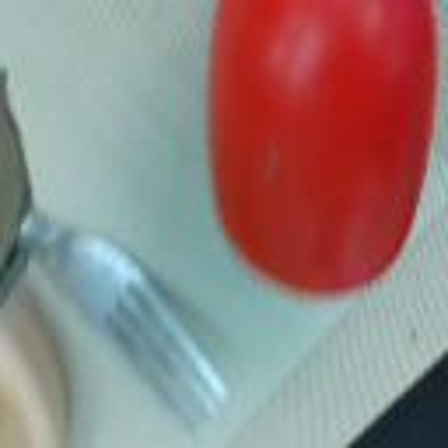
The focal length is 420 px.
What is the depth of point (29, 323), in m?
0.14
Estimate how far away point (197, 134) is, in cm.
11.9
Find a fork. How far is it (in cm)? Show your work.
Location: (117, 292)
Edge pixels: (103, 332), (152, 287)
Apparent size = sqrt((152 - 103)^2 + (332 - 287)^2) = 67 px
Actual size ≈ 2.2 cm
Depth = focal length * actual size / apparent size = 420 * 2.2 / 67 = 13.8 cm
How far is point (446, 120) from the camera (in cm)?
11.6
